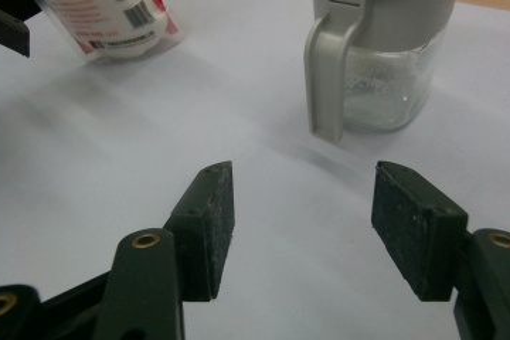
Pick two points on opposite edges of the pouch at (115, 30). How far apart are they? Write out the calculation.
Actual span ~ 11.5 cm
Endpoints: (63, 30), (179, 30)
Span in pixels = 179 - 63 = 116 px
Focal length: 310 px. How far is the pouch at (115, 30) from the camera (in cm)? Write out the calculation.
Distance = focal length * actual span / span in pixels = 310 * 11.5 / 116 = 30.7 cm
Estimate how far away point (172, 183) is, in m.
0.232
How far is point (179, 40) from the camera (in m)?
0.352
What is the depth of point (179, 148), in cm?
25.3
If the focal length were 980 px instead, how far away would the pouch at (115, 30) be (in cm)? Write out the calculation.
Distance = focal length * actual span / span in pixels = 980 * 11.5 / 116 = 97.2 cm
